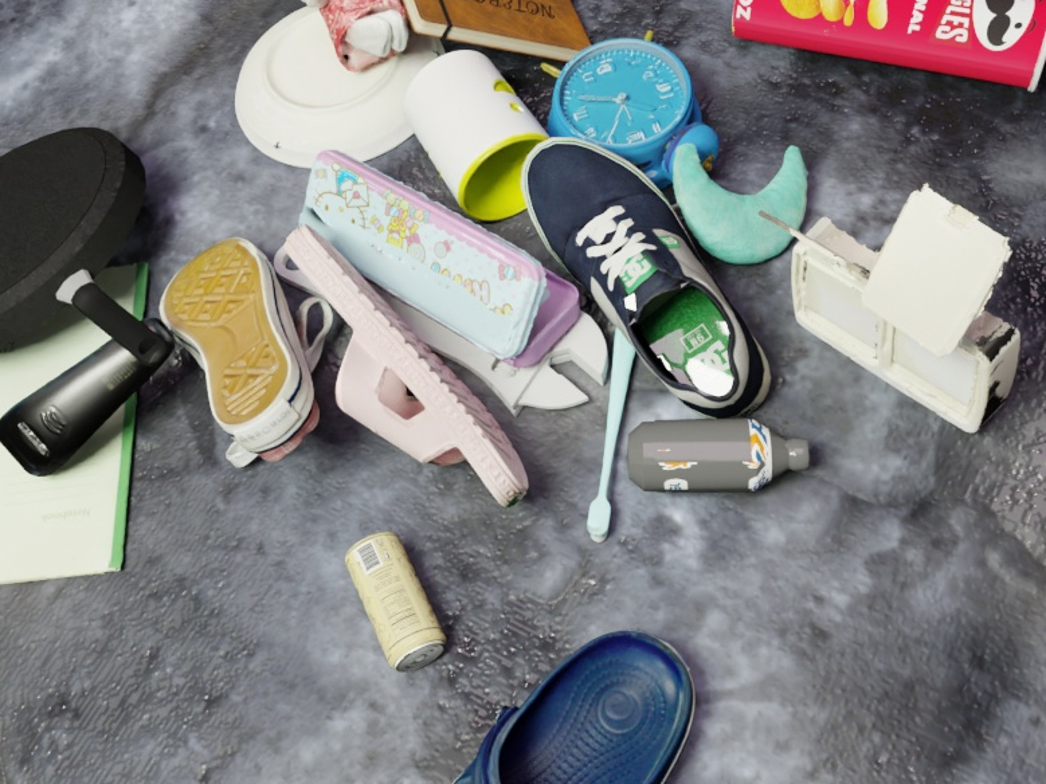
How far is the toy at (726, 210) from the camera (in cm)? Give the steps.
Opposite edges: (673, 191), (807, 191)
Actual span across the line of sight ≈ 9.4 cm
Apparent span = 807 − 673 = 134 px
Focal length ≈ 1230 px
Distance from the camera = focal length × actual span / apparent span = 1230 × 9.4 / 134 = 86.3 cm
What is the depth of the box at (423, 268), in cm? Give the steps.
Opposite edges: (311, 166), (571, 323)
Actual span across the line of sight ≈ 21.3 cm
Apparent span = √((571 − 311)² + (323 − 166)²) = 304 px
Distance from the camera = focal length × actual span / apparent span = 1230 × 21.3 / 304 = 86.2 cm
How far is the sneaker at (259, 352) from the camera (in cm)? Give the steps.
Opposite edges: (206, 249), (299, 445)
Actual span across the line of sight ≈ 15.1 cm
Apparent span = √((299 − 206)² + (445 − 249)²) = 217 px
Distance from the camera = focal length × actual span / apparent span = 1230 × 15.1 / 217 = 85.6 cm
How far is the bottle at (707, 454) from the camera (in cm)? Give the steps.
Opposite edges: (626, 454), (809, 454)
Actual span across the line of sight ≈ 11.5 cm
Apparent span = 809 − 626 = 183 px
Distance from the camera = focal length × actual span / apparent span = 1230 × 11.5 / 183 = 77.3 cm
